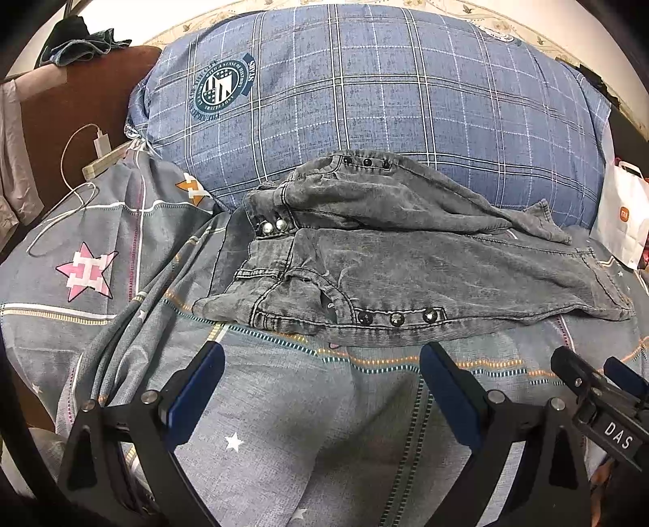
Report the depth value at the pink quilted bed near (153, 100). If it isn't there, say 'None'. None
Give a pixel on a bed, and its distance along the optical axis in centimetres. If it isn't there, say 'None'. (283, 405), 18.9 cm
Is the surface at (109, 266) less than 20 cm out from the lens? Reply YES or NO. NO
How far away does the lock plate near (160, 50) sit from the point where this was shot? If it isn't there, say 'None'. None
